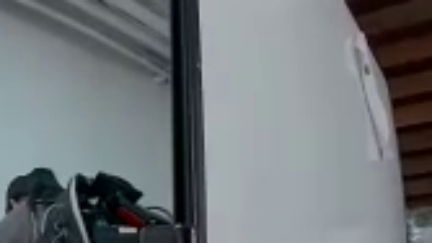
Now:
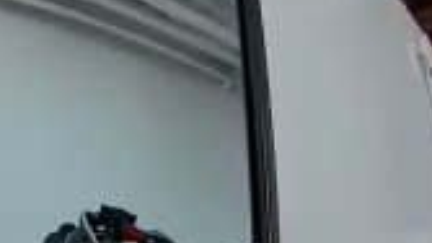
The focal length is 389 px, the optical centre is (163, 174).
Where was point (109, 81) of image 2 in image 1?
[40, 65]
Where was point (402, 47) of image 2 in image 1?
[340, 47]
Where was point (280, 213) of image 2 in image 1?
[208, 204]
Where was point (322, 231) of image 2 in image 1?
[250, 222]
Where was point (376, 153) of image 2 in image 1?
[309, 144]
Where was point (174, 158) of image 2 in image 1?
[103, 149]
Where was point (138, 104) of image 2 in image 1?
[68, 91]
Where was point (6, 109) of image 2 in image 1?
out of view
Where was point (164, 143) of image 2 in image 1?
[93, 132]
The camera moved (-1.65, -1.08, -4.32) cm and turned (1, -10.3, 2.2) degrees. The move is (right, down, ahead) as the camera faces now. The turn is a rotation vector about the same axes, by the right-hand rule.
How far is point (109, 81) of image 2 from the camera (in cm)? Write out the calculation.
Match in image 1: (40, 65)
Lens distortion: too large to triangulate
Depth by eye ≈ 231.2 cm
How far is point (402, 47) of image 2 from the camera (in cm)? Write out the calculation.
Match in image 1: (340, 47)
Lens distortion: too large to triangulate
Depth by eye ≈ 66.3 cm
